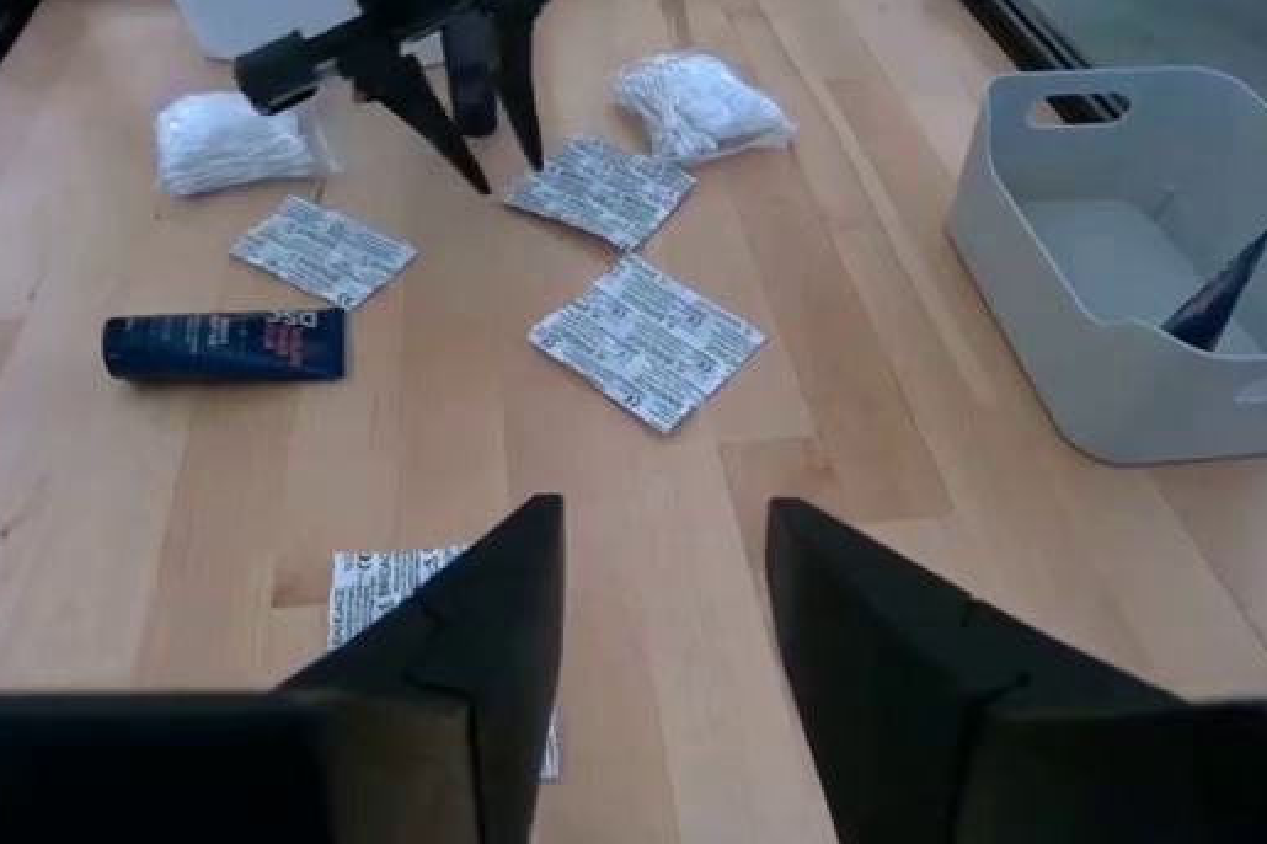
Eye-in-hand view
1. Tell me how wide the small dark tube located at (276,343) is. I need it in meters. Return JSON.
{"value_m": 0.032}
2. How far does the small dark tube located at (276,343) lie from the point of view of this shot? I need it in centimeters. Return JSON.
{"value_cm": 37.4}
